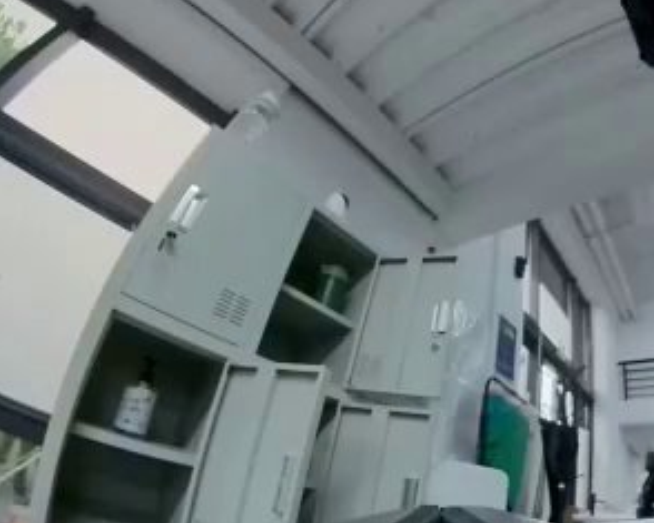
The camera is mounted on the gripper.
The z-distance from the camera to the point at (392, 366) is 2.6 feet.
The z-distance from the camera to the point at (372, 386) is 2.6 feet.
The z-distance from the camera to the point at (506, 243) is 8.4 feet.
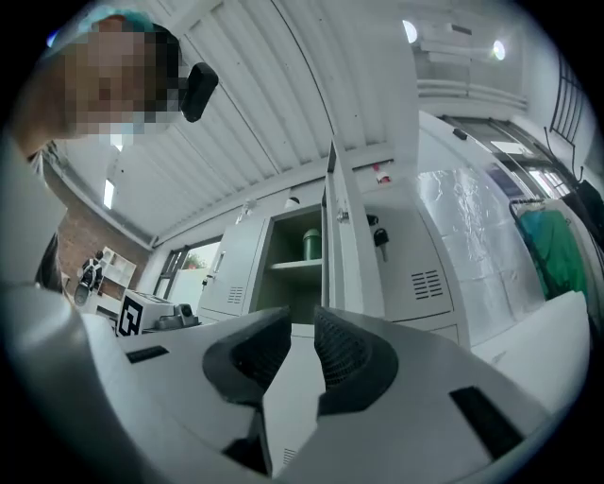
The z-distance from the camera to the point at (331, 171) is 1.3 feet.
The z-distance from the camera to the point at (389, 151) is 3.5 feet.
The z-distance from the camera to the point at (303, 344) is 1.0 feet.
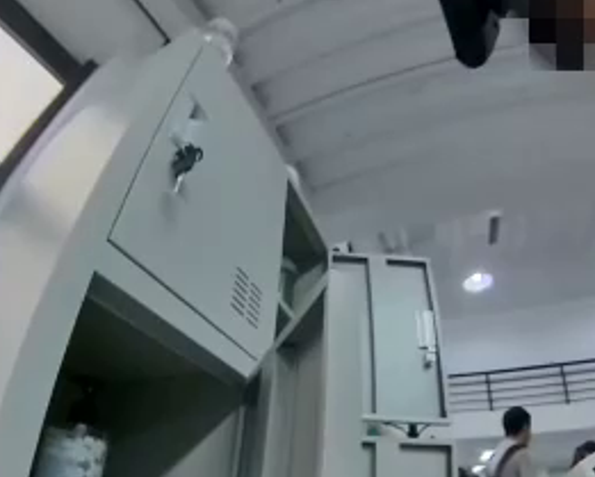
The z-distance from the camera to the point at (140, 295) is 0.9 feet.
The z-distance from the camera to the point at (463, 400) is 18.0 feet.
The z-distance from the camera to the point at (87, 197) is 0.8 feet.
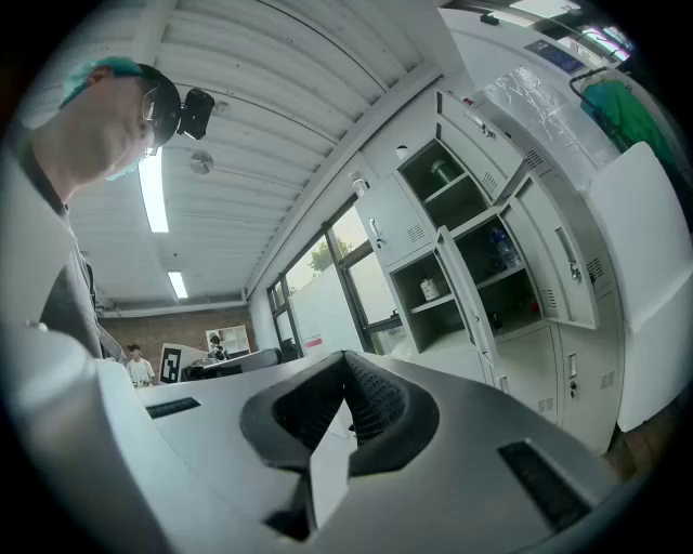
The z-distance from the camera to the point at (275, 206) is 6.6 feet.
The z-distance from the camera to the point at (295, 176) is 5.6 feet.
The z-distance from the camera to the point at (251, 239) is 8.0 feet.
